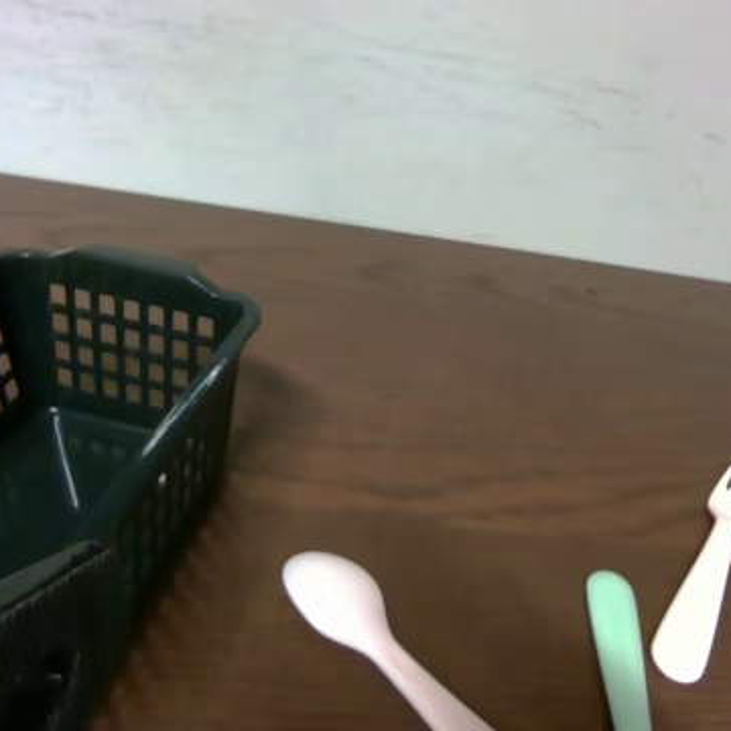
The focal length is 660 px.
### In the tool frame, what's the up-or-down component of the offset to the fork from the tool axis, in cm?
down 15.7

### Sideways distance, fingertips to the spoon located at (334, 589), in cm?
left 4.1

### left or right for the fork
right

### Please estimate the fingertips' distance from the black basket located at (9, 419). Use cm.
29.8

